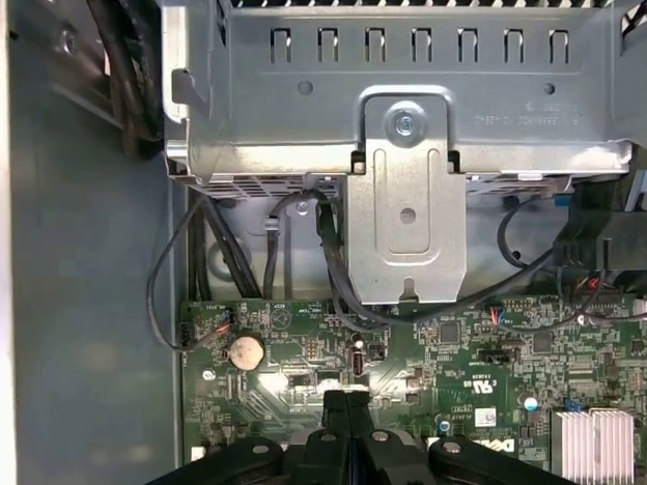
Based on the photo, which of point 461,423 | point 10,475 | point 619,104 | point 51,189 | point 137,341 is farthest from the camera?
point 461,423

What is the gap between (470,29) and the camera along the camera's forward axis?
0.556 ft

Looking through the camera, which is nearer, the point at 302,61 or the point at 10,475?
the point at 10,475

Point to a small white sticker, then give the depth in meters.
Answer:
(482, 418), 0.253 meters

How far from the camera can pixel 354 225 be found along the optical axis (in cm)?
16.8

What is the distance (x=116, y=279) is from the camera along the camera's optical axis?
0.173 m

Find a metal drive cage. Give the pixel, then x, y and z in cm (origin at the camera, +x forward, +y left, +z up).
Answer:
(408, 129), at (16.8, -3.4, 4.6)

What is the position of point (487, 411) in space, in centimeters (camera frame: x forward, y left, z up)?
(25.3, -10.2, -10.6)

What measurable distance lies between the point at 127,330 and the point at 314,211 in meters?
0.129

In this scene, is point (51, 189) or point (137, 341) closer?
point (51, 189)

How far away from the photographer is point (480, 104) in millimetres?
170

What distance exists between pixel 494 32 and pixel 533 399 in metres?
0.205

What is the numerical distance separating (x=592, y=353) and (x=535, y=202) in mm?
102

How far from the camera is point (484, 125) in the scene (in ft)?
0.557

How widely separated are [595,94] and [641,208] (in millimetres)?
54

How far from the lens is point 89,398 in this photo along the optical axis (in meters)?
0.149

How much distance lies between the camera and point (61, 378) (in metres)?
0.131

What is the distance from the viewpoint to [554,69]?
0.170 metres

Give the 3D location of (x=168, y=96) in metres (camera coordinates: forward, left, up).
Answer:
(0.105, 0.040, 0.037)
